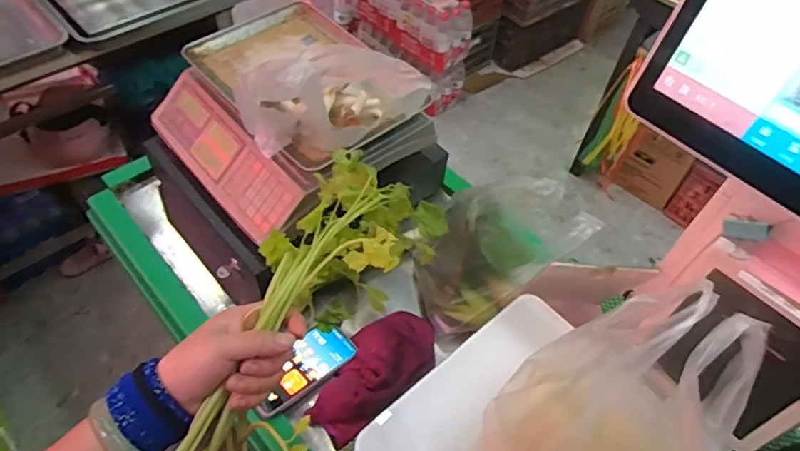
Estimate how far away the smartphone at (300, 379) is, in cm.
76.0
